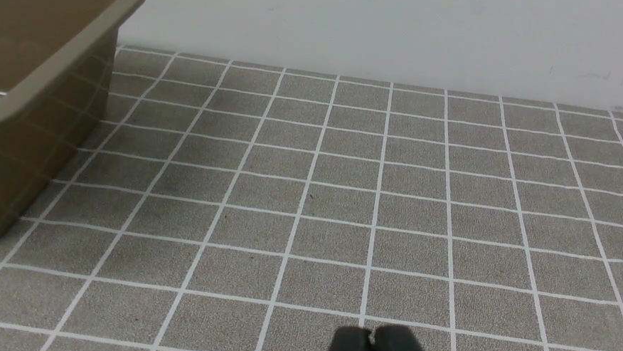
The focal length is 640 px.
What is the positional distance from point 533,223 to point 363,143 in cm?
14.4

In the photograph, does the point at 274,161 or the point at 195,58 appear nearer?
the point at 274,161

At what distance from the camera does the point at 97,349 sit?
1.035 ft

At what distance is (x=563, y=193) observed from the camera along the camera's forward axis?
45.6 cm

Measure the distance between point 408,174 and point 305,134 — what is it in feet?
0.296

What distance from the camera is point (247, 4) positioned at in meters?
0.571

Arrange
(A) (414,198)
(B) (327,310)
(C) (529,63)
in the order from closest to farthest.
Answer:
(B) (327,310) < (A) (414,198) < (C) (529,63)

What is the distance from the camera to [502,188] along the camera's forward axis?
0.456m

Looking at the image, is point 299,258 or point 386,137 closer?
point 299,258

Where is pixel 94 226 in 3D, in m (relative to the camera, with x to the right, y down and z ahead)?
(-0.129, 0.031, 0.394)

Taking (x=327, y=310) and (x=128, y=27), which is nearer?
(x=327, y=310)

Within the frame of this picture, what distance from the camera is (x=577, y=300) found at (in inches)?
14.22

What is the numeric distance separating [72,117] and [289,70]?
0.746 ft

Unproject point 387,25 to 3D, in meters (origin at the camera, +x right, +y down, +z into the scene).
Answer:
(0.066, -0.129, 0.562)

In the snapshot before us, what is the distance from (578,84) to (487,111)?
0.288ft

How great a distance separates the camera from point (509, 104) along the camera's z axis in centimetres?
57.3

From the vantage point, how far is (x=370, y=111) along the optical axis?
544 millimetres

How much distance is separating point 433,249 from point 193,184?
0.165 m

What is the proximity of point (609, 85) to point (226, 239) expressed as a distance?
0.378 m

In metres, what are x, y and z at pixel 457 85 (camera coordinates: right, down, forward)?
(0.133, -0.082, 0.584)

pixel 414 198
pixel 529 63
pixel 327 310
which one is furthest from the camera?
pixel 529 63

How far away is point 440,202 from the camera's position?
0.438 meters

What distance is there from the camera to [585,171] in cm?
48.3
